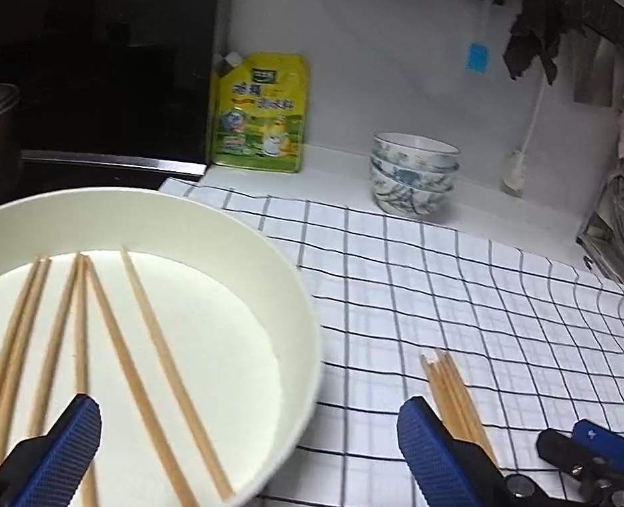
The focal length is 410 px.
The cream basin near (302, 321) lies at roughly 23.8cm from the camera.
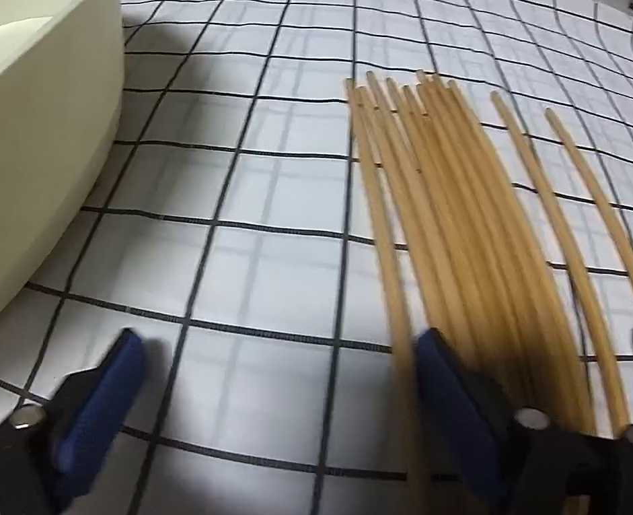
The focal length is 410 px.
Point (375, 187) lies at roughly 15.8cm from the camera.
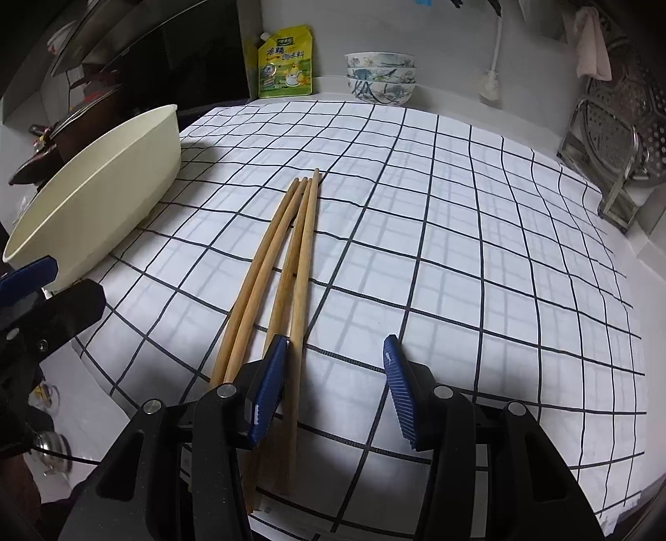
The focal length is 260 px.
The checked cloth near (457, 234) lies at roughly 17.6cm from the camera.
